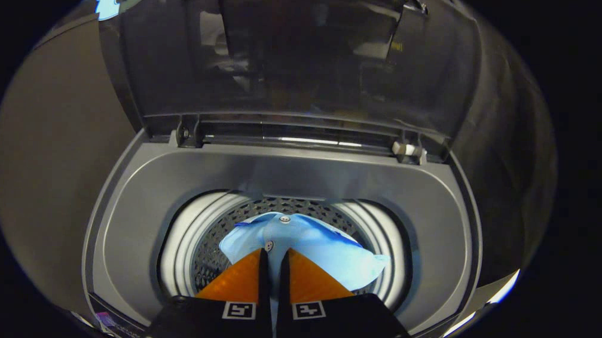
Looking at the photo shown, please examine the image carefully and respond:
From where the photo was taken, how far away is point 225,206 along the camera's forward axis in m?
0.225

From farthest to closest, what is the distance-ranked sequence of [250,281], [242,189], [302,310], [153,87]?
[242,189] > [153,87] > [250,281] > [302,310]

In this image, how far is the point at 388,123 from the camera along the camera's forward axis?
0.188 metres

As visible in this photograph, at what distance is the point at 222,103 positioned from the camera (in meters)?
0.168

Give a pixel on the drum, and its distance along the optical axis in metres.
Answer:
(177, 249), 0.183 metres

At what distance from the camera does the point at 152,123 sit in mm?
177

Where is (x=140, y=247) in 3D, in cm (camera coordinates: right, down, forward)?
(-17.0, 9.9, 14.2)

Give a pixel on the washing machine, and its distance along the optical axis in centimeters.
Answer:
(140,200), 15.2 centimeters

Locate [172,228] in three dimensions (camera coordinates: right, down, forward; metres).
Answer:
(-0.160, 0.087, 0.198)

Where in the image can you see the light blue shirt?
(308,242)

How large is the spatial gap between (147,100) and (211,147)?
10.4 cm

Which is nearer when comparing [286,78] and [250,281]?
[250,281]

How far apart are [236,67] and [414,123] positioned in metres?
0.191

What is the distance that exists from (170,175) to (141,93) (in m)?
0.115

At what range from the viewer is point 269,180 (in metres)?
0.212

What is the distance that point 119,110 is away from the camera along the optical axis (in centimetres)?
15.1

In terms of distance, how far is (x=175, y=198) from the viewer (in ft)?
0.657

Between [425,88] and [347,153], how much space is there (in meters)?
0.118

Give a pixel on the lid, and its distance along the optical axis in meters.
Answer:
(301,51), 0.134 meters

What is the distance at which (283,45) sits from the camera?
0.425ft

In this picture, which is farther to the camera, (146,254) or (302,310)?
(146,254)
